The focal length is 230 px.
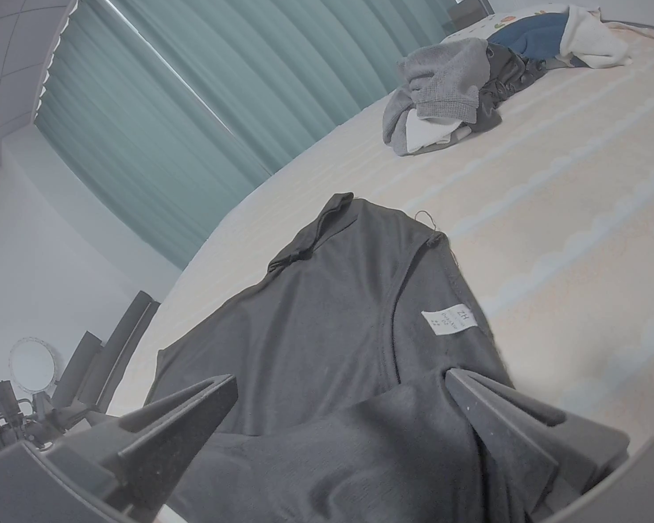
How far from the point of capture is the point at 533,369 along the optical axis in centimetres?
8.7

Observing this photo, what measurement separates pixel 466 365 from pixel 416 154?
0.321 metres

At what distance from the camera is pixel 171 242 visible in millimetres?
2300

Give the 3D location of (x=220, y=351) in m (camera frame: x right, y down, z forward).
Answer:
(-0.148, 0.125, 0.290)

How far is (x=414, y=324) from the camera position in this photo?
0.490 feet

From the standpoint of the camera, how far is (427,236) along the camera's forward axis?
0.189 metres

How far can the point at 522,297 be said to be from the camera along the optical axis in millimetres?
115

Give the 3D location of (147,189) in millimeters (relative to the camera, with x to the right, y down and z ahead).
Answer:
(-1751, -697, 1850)

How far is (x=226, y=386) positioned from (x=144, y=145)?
93.67 inches

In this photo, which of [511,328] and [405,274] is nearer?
[511,328]

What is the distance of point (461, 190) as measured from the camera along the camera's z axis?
21.2cm

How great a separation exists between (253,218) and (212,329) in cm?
49.8

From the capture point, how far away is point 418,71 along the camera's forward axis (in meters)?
0.278

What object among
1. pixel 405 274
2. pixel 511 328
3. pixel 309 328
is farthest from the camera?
pixel 309 328

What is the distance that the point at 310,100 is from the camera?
1.341m

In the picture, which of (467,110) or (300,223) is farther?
(300,223)

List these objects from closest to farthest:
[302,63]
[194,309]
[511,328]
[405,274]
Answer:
[511,328]
[405,274]
[194,309]
[302,63]

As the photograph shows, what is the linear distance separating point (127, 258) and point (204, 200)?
113.5cm

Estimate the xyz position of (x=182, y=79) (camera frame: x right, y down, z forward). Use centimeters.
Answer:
(-105.0, -129.7, 121.6)

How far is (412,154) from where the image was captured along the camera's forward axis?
1.086 feet

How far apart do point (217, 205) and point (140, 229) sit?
1.120 m

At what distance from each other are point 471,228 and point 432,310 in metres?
0.086
